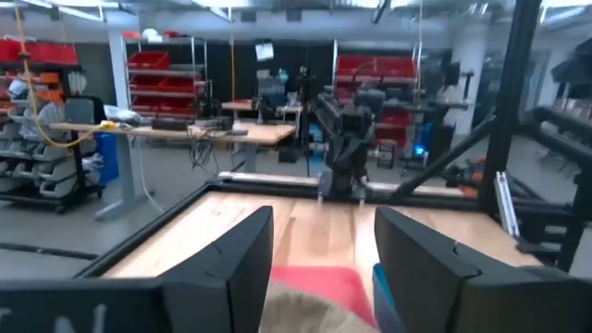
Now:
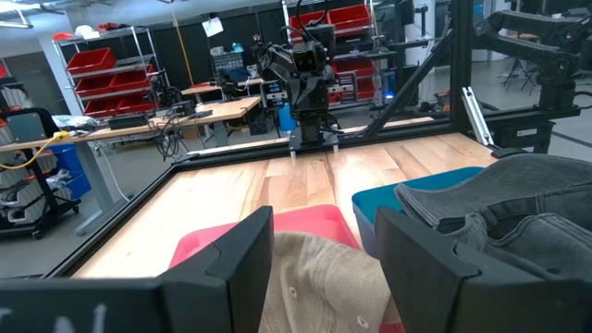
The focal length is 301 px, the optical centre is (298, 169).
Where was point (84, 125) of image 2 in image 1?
[129, 119]
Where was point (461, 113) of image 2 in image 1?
[490, 194]
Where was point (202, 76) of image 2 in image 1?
[243, 92]
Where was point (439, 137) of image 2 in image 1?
[465, 214]
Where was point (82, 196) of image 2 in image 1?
[108, 182]
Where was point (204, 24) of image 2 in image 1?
[257, 47]
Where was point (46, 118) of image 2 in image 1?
[99, 106]
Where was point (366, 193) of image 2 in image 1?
hidden
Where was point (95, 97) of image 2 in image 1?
[143, 93]
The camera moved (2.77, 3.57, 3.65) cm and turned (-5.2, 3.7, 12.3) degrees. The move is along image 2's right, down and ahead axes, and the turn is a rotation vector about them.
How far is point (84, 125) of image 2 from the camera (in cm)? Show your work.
Match in image 1: (129, 119)
Lens distortion: small
Corrected for the turn = (129, 119) rotated by (5.2, -3.7, -12.3) degrees = (90, 130)
Parallax in x = 90 − 84 = 6 px, too small to triangulate
Depth ≈ 270.2 cm
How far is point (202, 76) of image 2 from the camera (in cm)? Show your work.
Match in image 1: (243, 92)
Lens distortion: small
Corrected for the turn = (243, 92) rotated by (5.2, -3.7, -12.3) degrees = (202, 77)
Parallax in y = 77 − 76 = 1 px, too small to triangulate
Depth ≈ 505.6 cm
